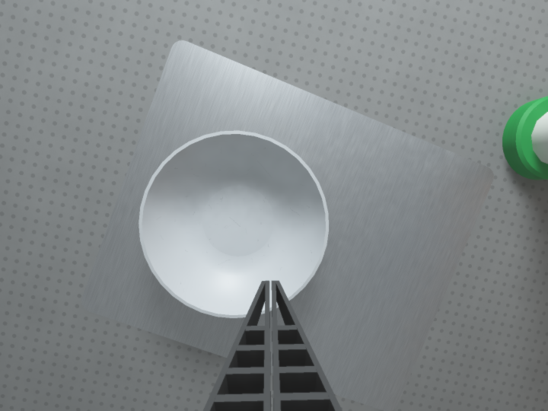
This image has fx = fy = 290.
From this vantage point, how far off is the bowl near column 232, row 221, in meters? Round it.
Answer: 0.31
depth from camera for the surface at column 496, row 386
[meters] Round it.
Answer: 0.35
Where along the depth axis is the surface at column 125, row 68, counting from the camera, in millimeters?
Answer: 300
